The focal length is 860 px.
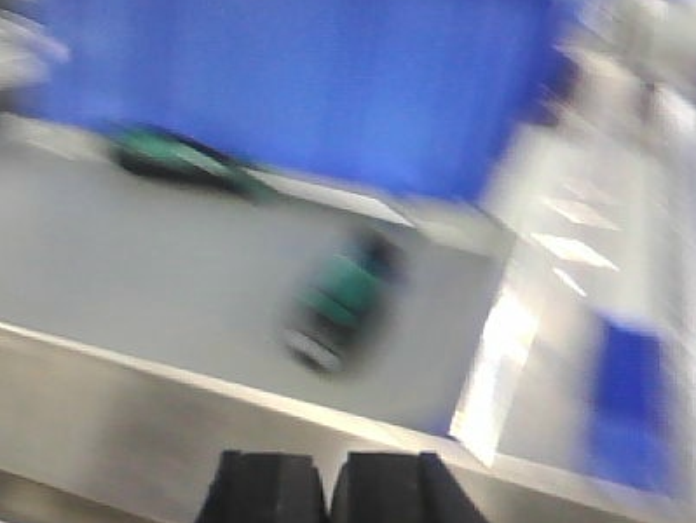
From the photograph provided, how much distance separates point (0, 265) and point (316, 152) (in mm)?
207

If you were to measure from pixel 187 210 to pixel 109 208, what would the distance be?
0.04 m

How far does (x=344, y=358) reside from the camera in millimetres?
353

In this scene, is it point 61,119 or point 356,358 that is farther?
point 61,119

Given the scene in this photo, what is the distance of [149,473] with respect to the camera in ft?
1.00

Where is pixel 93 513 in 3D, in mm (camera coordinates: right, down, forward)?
(-95, 94, 319)

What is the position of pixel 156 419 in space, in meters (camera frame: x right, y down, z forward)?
(-0.066, 0.054, 0.294)

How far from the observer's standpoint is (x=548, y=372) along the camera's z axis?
0.34 meters

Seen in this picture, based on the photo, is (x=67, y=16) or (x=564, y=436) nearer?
(x=564, y=436)

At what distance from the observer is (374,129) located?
0.52 meters

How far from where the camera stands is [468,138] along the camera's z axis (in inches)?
20.00

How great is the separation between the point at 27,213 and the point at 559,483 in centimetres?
32.1

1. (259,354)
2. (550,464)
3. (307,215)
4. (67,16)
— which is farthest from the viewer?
(67,16)

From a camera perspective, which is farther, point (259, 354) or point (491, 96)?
point (491, 96)

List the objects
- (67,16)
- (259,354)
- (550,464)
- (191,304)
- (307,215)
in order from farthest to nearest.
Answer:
(67,16) > (307,215) > (191,304) > (259,354) > (550,464)

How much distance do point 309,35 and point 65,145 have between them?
0.17m

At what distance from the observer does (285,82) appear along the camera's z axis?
52.4cm

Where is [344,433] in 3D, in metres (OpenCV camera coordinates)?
(-0.001, 0.055, 0.273)

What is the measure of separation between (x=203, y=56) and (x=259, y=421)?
0.31 m

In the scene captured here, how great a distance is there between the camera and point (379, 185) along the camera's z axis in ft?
1.73

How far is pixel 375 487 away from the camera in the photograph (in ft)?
0.33

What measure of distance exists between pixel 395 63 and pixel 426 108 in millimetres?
32

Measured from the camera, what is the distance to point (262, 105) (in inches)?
21.04
